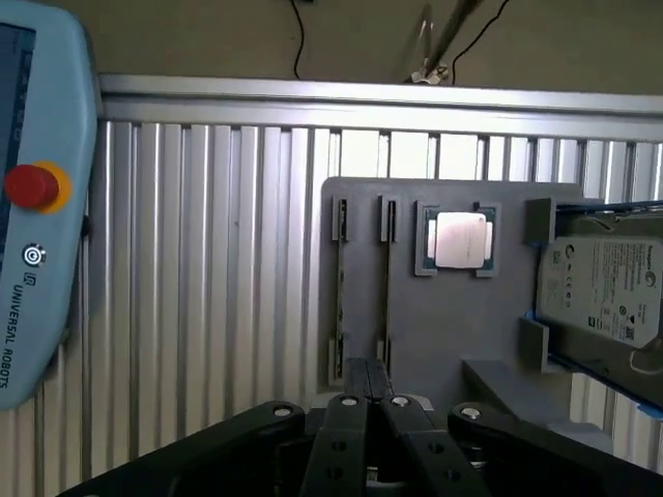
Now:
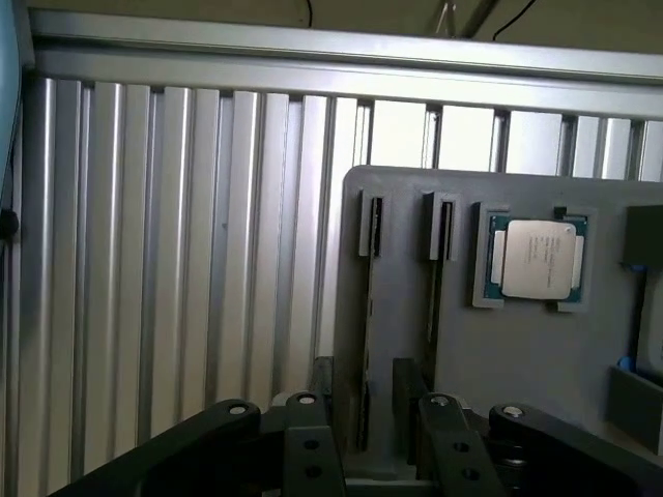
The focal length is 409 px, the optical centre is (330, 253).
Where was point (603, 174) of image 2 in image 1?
[510, 176]
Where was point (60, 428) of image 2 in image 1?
[121, 373]
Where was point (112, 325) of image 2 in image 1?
[157, 298]
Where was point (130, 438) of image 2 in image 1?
[172, 380]
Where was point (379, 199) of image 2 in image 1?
[344, 200]
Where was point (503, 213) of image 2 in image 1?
[435, 208]
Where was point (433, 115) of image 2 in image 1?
[386, 138]
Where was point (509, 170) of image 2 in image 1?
[440, 176]
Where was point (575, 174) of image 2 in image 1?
[489, 177]
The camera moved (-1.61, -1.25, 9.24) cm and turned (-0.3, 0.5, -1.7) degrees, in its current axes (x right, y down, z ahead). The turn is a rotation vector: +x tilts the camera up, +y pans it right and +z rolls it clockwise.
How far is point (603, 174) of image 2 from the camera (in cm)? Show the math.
In image 1: (510, 176)
Lens distortion: small
Without the rotation = (510, 176) rotated by (0.3, -0.5, 1.7) degrees = (508, 179)
Disparity in x = 508 − 603 = -95 px
Pixels from centre = 508 − 330 = 178 px
Depth = (focal length × move right − pixels from centre × move ahead) / disparity = (409 × (-1.61) − 178 × 9.24) / (-95) = (-658.49 − 1644.72) / (-95) = -2303.21 / (-95) = 24.2 cm
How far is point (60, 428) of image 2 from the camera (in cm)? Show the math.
In image 1: (121, 373)
Lens distortion: small
Without the rotation = (121, 373) rotated by (0.3, -0.5, 1.7) degrees = (113, 365)
Disparity in y = 365 − 428 = -63 px
Pixels from centre = 365 − 253 = 112 px
Depth = (focal length × move down − pixels from centre × move ahead) / disparity = (409 × (-1.25) − 112 × 9.24) / (-63) = (-511.25 − 1034.88) / (-63) = -1546.13 / (-63) = 24.5 cm
